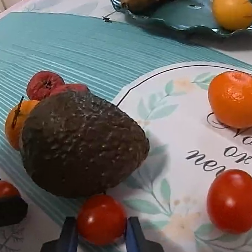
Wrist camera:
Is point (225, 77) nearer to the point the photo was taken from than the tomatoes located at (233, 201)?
no
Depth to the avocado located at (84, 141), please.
roughly 10 centimeters
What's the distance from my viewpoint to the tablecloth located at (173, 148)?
roughly 16 centimeters
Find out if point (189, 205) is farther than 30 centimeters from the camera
no
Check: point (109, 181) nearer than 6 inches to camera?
yes
